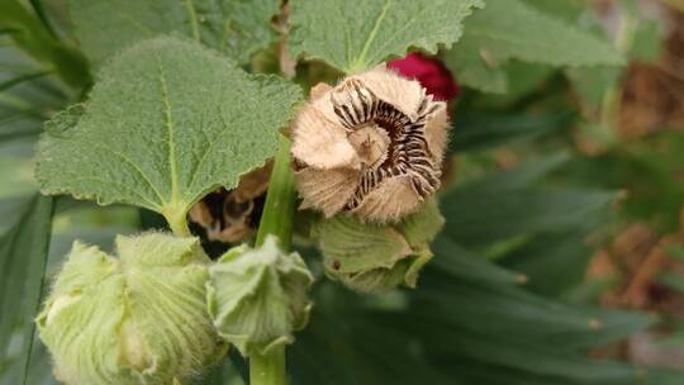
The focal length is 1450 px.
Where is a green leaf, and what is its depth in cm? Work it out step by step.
Pixel: (165, 129)
Opposite edges: (38, 165), (299, 94)
Apparent size = √((299 − 38)² + (165 − 94)²) = 270 px
Physical size ≈ 4.6 cm
Distance = focal length × physical size ÷ apparent size = 1450 × 4.6 ÷ 270 = 24.7 cm
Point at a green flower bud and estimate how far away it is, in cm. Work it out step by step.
Pixel: (378, 248)
Opposite edges: (323, 258), (438, 232)
Apparent size = √((438 − 323)² + (258 − 232)²) = 118 px
Physical size ≈ 2.0 cm
Distance = focal length × physical size ÷ apparent size = 1450 × 2.0 ÷ 118 = 24.6 cm
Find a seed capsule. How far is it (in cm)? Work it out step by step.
Pixel: (369, 146)
Opposite edges: (298, 183), (446, 108)
Apparent size = √((446 − 298)² + (183 − 108)²) = 166 px
Physical size ≈ 2.7 cm
Distance = focal length × physical size ÷ apparent size = 1450 × 2.7 ÷ 166 = 23.6 cm
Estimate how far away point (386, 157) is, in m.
0.238
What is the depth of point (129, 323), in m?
0.221
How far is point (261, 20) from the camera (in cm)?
27.5
